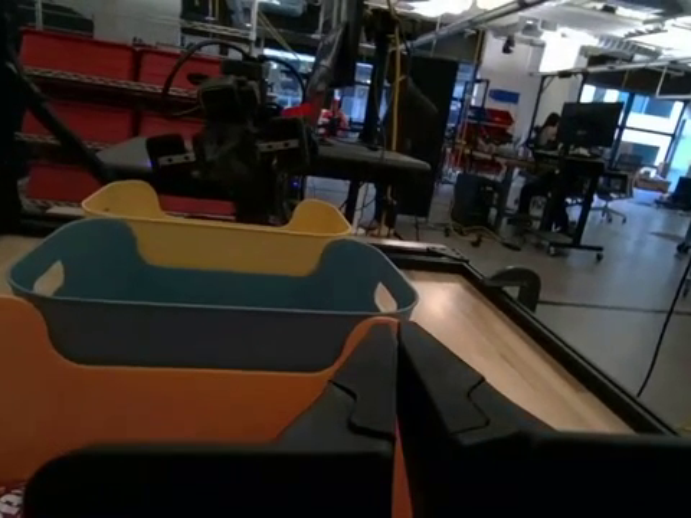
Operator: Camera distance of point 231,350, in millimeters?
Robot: That's 288mm.
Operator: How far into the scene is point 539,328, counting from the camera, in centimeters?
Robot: 59.9cm from the camera.
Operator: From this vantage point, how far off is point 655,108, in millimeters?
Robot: 5301mm or so.
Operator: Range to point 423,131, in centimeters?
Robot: Estimated at 364.1cm.
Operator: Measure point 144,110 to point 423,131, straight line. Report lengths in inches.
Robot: Close to 81.0in.
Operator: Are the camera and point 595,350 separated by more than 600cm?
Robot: No.
